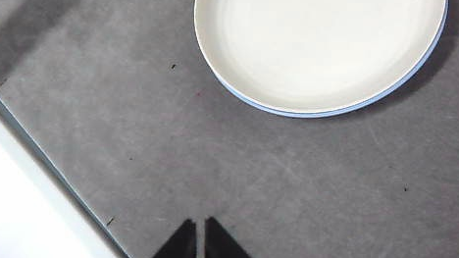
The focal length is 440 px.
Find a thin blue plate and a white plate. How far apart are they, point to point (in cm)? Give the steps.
Thin blue plate: pixel (437, 25), depth: about 33.0 cm
White plate: pixel (323, 0), depth: about 39.3 cm
Offset across the image: about 7.7 cm
Depth offset = 39.3 - 33.0 = 6.3 cm
Straight-line distance = sqrt(offset across the image^2 + depth offset^2) = sqrt(7.7^2 + 6.3^2) = 9.9 cm
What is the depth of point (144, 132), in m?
0.416
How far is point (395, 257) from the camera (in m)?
0.311
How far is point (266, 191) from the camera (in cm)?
35.8
